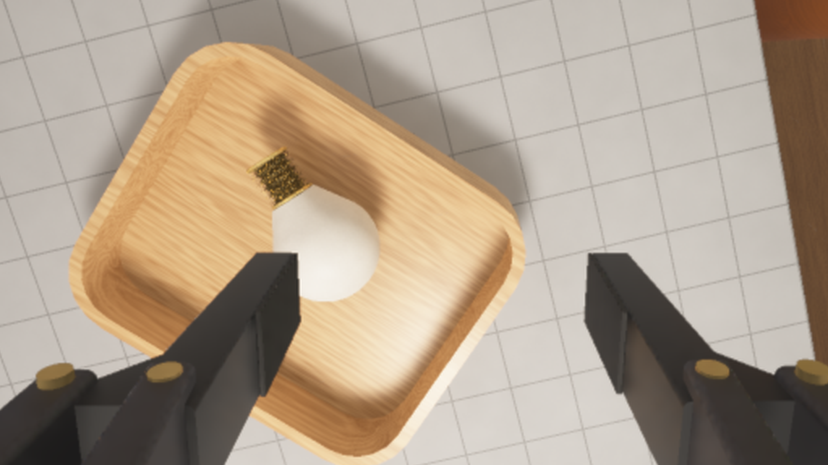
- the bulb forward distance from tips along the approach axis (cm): 17.8
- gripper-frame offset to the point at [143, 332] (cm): 17.0 left; 11.2 down; 19.7 forward
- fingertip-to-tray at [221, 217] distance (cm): 27.5
